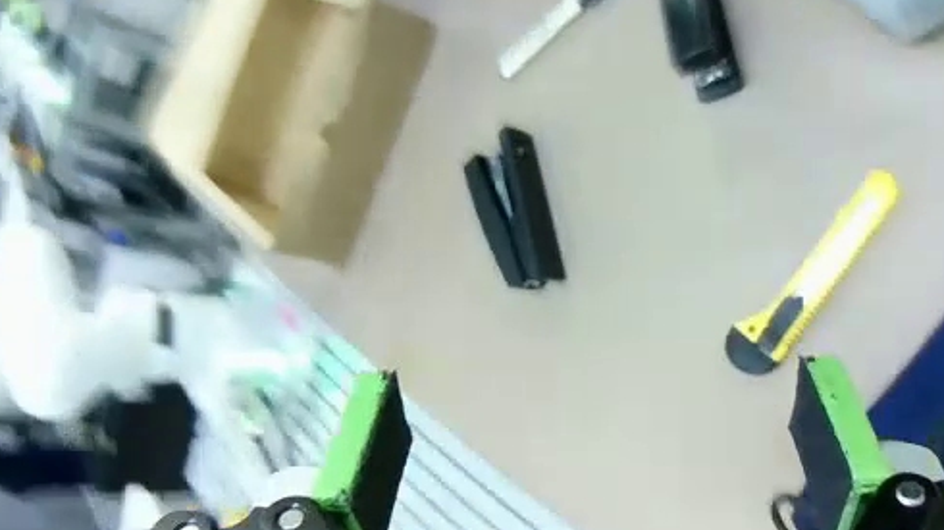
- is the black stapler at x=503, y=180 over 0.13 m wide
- No
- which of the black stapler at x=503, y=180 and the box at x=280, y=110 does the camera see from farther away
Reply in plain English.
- Between the black stapler at x=503, y=180 and the box at x=280, y=110, the more distant from the lens is the box.
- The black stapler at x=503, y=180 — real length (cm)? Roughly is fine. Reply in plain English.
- The object referred to as the black stapler at x=503, y=180 is roughly 11 cm long.
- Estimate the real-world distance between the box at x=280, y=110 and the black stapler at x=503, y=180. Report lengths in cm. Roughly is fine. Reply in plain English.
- In the real scene, the box at x=280, y=110 and the black stapler at x=503, y=180 are separated by 34 cm, point to point.
